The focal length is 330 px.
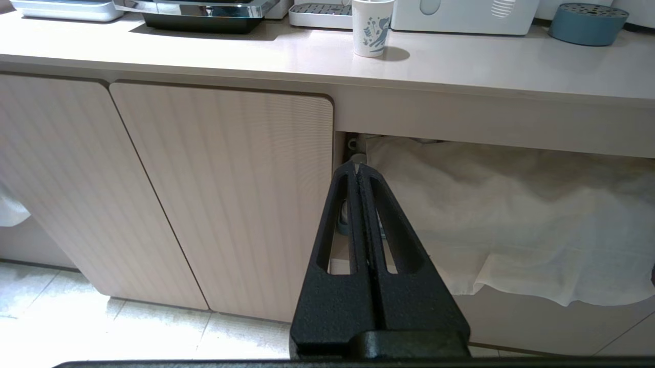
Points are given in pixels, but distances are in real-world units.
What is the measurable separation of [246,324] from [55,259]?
0.803 meters

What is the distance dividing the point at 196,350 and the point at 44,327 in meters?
0.538

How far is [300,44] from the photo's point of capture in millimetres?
630

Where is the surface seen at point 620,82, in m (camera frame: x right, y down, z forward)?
(0.463, -0.166, 0.529)

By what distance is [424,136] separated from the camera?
59.1 cm

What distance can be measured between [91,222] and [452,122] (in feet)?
3.019

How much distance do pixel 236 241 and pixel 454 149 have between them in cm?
60.1

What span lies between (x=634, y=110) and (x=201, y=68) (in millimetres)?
676

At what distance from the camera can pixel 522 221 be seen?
790 millimetres

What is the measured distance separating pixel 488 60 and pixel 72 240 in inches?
45.30

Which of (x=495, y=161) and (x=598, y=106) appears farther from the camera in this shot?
(x=495, y=161)

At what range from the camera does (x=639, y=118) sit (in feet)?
1.671

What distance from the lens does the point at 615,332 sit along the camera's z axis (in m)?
0.910

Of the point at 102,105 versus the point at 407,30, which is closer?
the point at 102,105

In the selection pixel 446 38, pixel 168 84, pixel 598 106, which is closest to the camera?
pixel 598 106

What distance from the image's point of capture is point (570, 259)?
78.7cm

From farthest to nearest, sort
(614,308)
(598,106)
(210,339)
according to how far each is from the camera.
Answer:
1. (210,339)
2. (614,308)
3. (598,106)

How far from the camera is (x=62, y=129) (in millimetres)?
678

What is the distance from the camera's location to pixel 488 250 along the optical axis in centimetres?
84.4

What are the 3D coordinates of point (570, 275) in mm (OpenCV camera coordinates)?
(577, 211, 792)

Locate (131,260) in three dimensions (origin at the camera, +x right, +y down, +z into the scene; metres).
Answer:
(-0.583, 0.220, 0.986)

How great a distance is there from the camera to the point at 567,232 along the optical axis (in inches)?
30.47

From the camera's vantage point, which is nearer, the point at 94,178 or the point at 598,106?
the point at 598,106
